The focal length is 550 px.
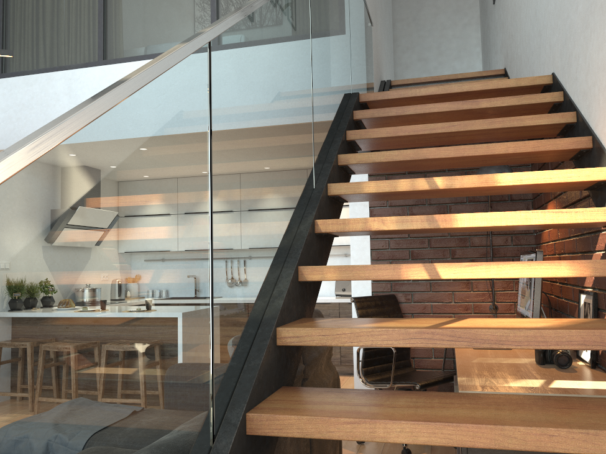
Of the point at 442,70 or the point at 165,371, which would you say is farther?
the point at 442,70

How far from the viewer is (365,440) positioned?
4.07 feet

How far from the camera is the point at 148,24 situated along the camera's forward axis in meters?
5.02

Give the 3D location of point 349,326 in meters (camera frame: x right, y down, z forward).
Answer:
(0.13, 0.28, 1.57)

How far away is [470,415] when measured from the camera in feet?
4.12

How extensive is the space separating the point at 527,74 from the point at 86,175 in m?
3.88

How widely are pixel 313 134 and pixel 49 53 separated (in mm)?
4048

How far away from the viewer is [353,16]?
359cm

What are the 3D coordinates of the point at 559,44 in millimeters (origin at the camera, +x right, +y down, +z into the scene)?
(1360, -970, 2926)

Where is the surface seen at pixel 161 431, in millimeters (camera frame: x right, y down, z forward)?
(-262, 378, 1018)

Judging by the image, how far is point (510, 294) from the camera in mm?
4046

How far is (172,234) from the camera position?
1.09m

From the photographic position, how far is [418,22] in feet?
27.8

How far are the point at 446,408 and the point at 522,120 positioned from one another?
177 cm

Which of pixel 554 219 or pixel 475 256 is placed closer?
pixel 554 219

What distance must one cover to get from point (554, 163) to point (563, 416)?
7.56ft

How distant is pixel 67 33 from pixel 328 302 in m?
3.82

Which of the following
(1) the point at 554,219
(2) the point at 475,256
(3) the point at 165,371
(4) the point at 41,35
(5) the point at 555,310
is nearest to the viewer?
(3) the point at 165,371

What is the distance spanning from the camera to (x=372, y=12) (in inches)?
202

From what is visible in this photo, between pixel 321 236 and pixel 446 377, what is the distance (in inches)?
75.2

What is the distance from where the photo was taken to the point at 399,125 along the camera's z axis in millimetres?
3251

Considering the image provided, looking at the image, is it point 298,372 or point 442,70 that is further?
point 442,70

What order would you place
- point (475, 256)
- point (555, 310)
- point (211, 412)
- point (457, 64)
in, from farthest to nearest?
point (457, 64) → point (475, 256) → point (555, 310) → point (211, 412)
